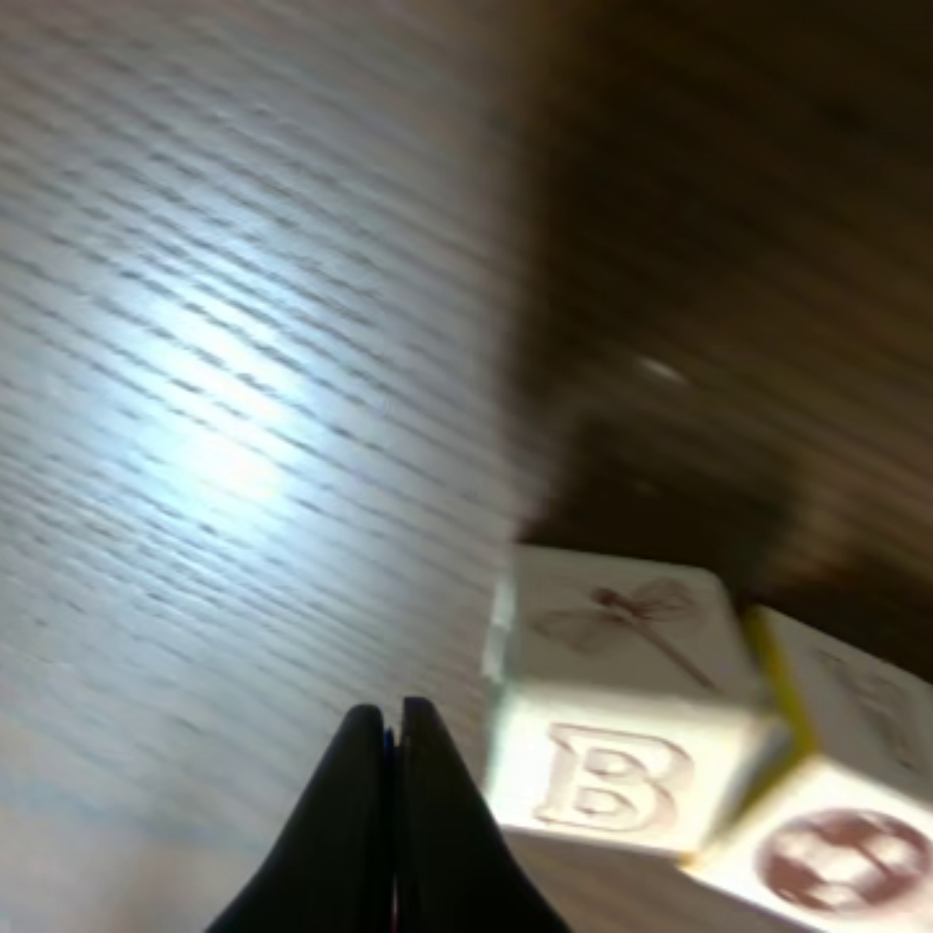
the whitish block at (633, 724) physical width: 0.034 metres
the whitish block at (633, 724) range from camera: 0.103 metres
